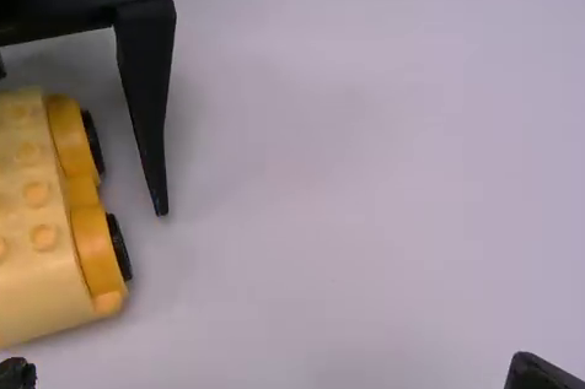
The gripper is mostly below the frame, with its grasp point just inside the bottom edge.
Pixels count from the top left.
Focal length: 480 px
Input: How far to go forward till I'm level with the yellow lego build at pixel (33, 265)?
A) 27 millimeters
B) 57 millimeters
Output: B)
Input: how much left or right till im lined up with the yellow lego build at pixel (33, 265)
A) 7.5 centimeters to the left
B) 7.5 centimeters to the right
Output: A)
